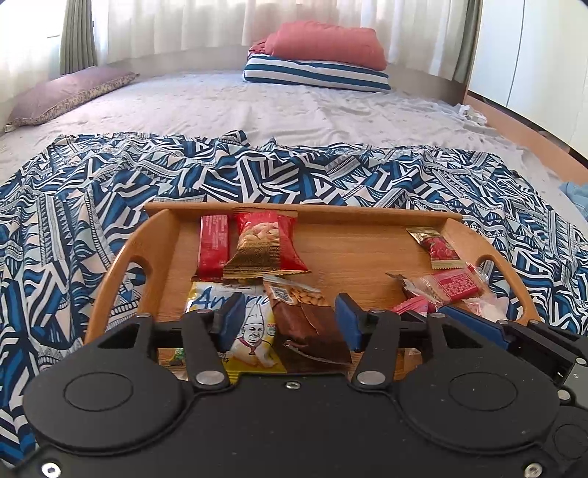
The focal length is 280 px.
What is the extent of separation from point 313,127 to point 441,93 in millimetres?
1374

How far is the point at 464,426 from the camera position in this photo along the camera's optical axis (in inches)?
1.46

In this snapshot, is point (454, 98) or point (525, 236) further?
point (454, 98)

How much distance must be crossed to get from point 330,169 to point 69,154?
0.53 meters

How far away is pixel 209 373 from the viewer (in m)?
0.06

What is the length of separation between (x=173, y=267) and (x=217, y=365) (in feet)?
0.59

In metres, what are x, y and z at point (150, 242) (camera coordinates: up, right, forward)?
(-0.010, -0.123, 0.217)

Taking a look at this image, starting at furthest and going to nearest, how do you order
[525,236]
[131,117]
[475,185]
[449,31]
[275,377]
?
[449,31]
[131,117]
[475,185]
[525,236]
[275,377]

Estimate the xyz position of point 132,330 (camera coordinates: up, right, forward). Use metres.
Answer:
(-0.034, -0.055, 0.079)

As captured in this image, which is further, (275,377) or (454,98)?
(454,98)

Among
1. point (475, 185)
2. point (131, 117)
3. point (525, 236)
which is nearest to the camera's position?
point (525, 236)

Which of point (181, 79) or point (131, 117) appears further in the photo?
point (181, 79)

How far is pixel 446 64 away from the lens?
1.26 metres

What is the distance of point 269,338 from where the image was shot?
0.534 feet

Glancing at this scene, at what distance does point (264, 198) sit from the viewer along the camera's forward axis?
33.1 centimetres

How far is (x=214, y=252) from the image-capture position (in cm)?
21.8

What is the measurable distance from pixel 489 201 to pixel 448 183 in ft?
0.28

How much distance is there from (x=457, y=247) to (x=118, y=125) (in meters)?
0.74

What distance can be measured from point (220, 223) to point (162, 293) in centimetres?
8.3

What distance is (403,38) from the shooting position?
118.3 cm

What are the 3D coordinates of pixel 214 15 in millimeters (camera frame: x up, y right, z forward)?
(1137, -411, 1072)

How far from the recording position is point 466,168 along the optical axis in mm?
507

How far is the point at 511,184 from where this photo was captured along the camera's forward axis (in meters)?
0.49
